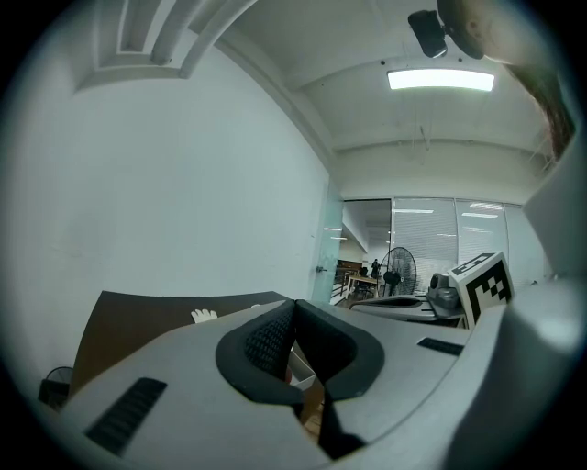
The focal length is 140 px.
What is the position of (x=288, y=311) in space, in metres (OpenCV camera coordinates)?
(-0.004, 0.057, 0.096)

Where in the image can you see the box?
(303, 374)

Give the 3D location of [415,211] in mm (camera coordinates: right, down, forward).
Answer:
(2217, -430, 2065)

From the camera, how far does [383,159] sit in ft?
8.18

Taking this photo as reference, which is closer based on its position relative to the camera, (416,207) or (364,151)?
(416,207)

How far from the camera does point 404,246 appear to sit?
209.7 cm

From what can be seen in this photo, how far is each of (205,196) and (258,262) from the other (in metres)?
0.62

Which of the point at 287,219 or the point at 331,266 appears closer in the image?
the point at 287,219

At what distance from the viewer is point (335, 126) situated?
92.88 inches

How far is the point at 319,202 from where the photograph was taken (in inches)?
75.43

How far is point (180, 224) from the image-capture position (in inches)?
24.13

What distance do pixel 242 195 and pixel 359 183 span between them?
266.1cm

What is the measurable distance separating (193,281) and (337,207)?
235.9 cm

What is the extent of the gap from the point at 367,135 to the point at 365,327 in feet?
11.46

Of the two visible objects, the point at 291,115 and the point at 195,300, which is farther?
the point at 291,115

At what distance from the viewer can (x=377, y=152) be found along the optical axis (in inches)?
101.64

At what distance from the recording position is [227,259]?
86.3 centimetres

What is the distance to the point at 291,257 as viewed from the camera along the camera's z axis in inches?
56.63
